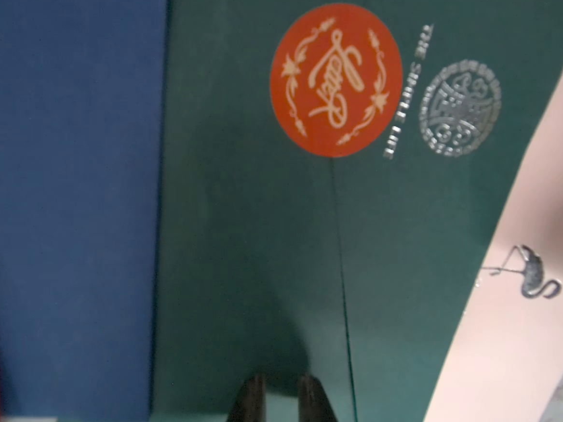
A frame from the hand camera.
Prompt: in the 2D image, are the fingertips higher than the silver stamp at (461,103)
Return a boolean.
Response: False

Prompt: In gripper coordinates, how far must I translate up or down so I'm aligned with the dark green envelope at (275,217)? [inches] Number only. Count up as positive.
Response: 1.9

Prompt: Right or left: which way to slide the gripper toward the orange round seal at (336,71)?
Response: right

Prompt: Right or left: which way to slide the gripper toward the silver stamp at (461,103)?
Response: right

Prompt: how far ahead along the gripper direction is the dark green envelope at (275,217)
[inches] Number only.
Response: 0.4

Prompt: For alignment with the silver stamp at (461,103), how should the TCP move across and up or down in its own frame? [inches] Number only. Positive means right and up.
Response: [1.7, 2.9]

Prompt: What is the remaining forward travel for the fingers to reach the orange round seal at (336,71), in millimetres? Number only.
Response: 18

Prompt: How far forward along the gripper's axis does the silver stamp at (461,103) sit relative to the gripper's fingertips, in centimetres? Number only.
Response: 2.1

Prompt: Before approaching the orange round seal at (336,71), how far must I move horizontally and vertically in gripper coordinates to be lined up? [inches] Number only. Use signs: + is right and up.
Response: [0.5, 3.2]

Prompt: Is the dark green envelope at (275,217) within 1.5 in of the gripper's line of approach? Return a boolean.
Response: False

